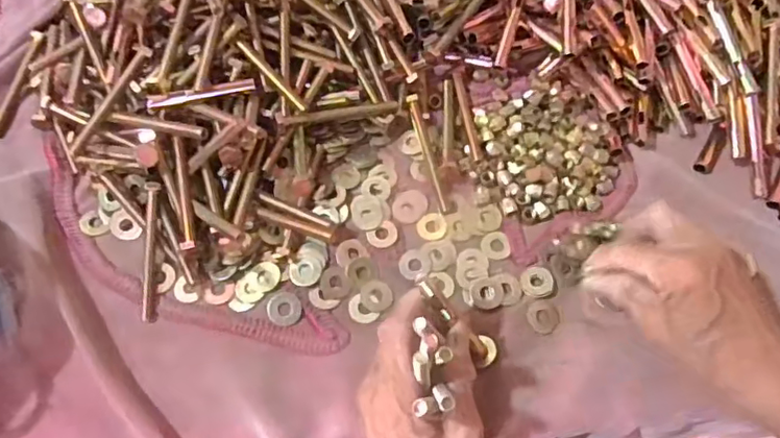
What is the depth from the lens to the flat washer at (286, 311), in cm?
46.1
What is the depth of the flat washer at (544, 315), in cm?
46.2
